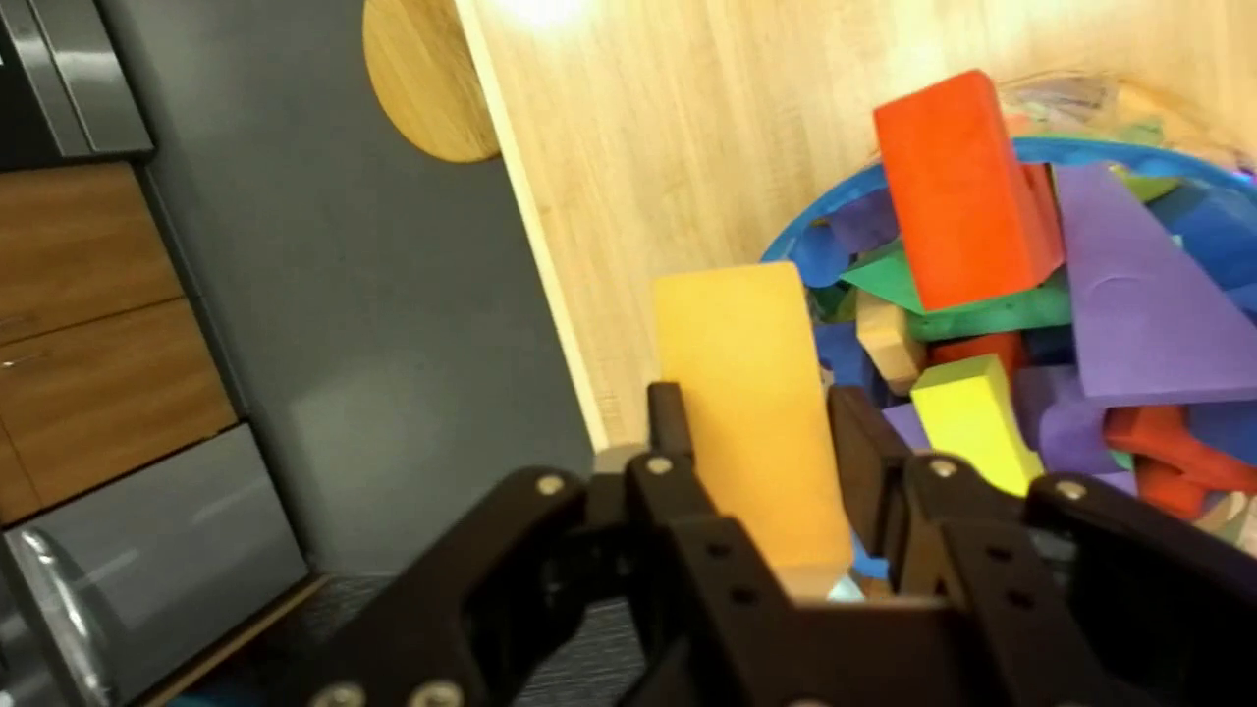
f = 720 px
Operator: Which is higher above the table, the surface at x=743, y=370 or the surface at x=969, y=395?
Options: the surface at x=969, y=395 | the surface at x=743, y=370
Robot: the surface at x=743, y=370
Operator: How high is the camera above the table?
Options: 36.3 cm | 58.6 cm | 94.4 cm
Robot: 58.6 cm
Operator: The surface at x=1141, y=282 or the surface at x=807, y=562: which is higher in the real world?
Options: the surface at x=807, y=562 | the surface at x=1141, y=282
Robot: the surface at x=807, y=562
